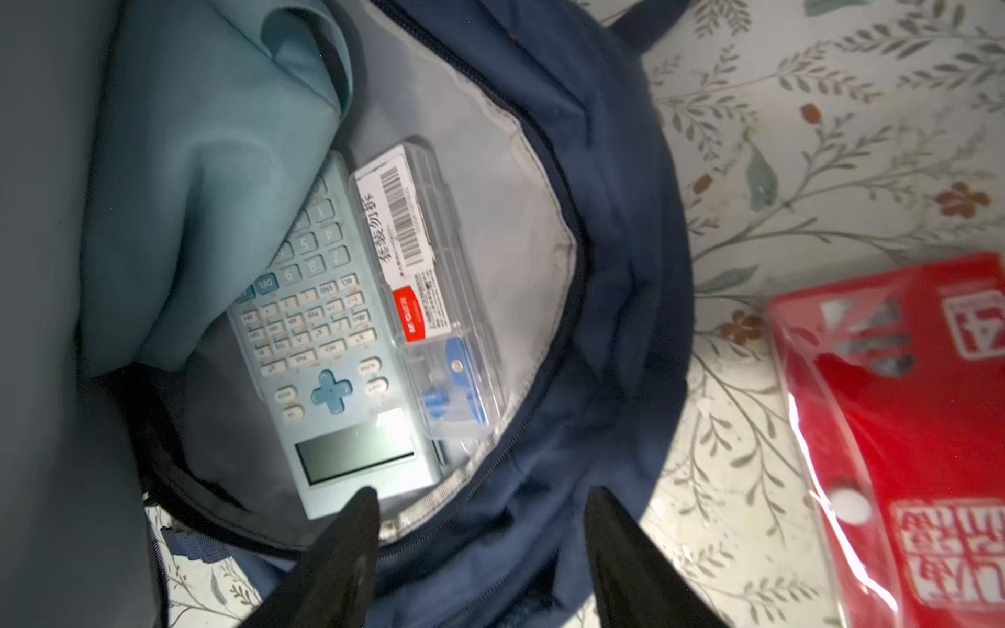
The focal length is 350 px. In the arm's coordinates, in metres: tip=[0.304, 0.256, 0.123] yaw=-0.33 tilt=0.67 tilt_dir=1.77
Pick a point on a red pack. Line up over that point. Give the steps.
Red pack: pixel (891, 343)
Where the gripper would land: (527, 454)
Error right in the image ≈ 0.137 m
Error up in the image ≈ 0.041 m
Image right, in the arm's axes = (cos(yaw), sin(yaw)) = (cos(-0.33), sin(-0.33)) = (0.946, -0.324)
Image up, in the arm's axes = (-sin(yaw), cos(yaw)) = (0.324, 0.946)
Move = error right × image right + error up × image up = 0.137 × (0.946, -0.324) + 0.041 × (0.324, 0.946) = (0.143, -0.006) m
Goal = tip + move = (0.304, 0.256) + (0.143, -0.006) = (0.447, 0.250) m
Distance to move = √(0.143² + (-0.006)²) = 0.143 m
Lined up to begin with (within 0.02 m)? 0.143 ≥ 0.02, so no
